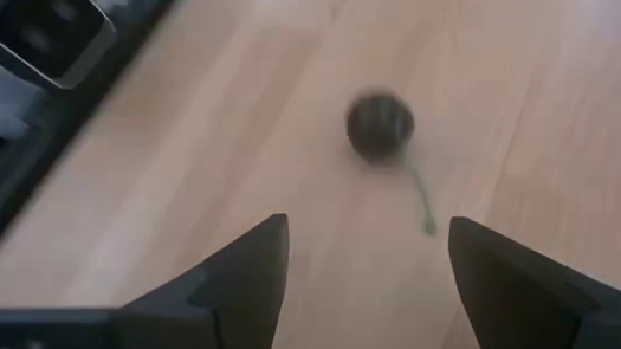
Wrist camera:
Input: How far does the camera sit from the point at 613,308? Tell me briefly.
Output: 5.6 centimetres.
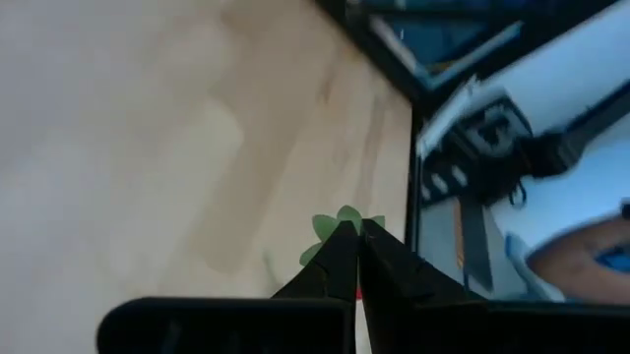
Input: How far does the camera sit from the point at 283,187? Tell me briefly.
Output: 29.3 centimetres.
